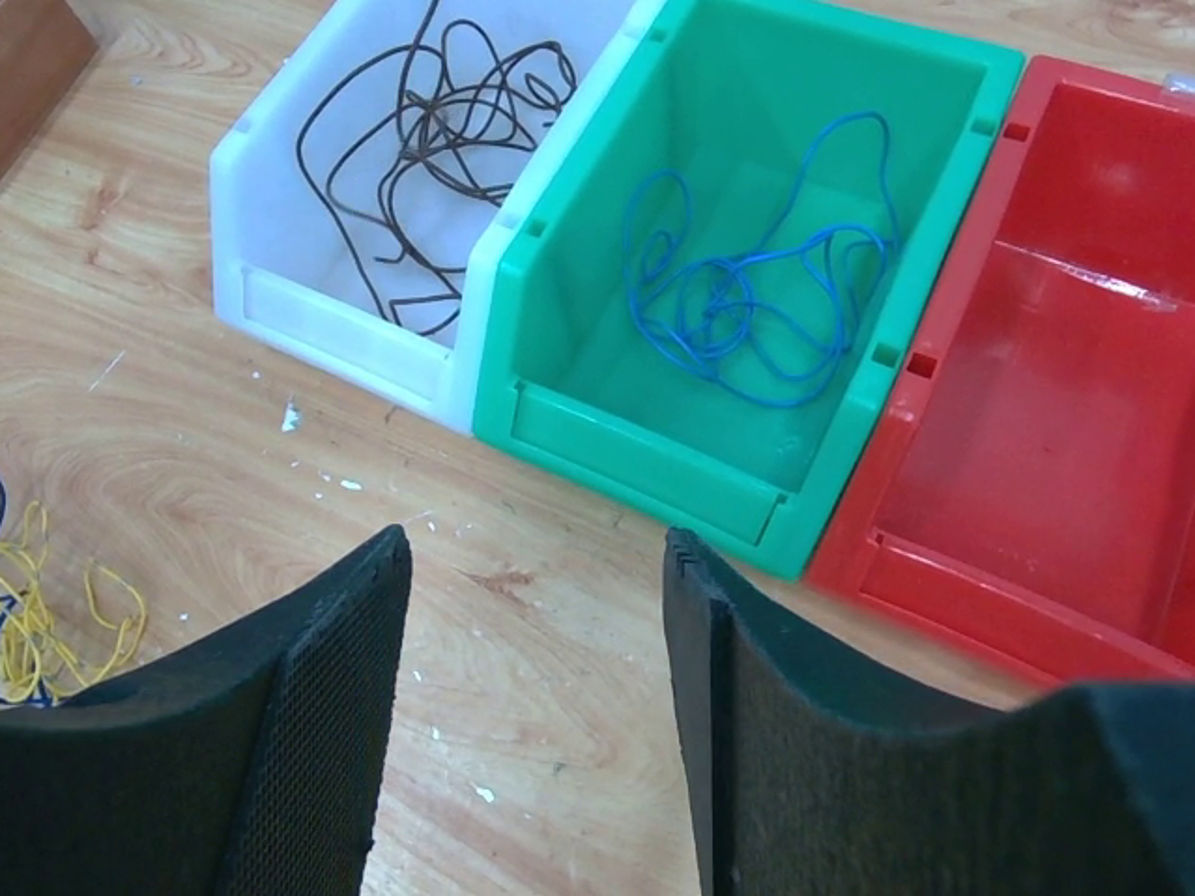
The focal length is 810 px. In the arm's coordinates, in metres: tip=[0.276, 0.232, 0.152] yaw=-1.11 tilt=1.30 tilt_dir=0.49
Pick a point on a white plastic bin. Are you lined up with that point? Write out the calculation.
White plastic bin: at (294, 298)
Where the gripper would land if it went straight down: (603, 673)
Gap right in the picture ≈ -0.109 m
Gap up in the picture ≈ 0.130 m
Picture right, in the arm's axes = (cos(yaw), sin(yaw)) = (cos(-1.11), sin(-1.11)) = (0.445, -0.896)
Picture up, in the arm's axes = (-sin(yaw), cos(yaw)) = (0.896, 0.445)
Move = gap right × picture right + gap up × picture up = -0.109 × (0.445, -0.896) + 0.130 × (0.896, 0.445) = (0.068, 0.156) m
Goal = tip + move = (0.276, 0.232) + (0.068, 0.156) = (0.344, 0.388) m
Length of the move = √(0.068² + 0.156²) = 0.170 m
Lined up (within 0.02 m)? 0.170 ≥ 0.02, so no
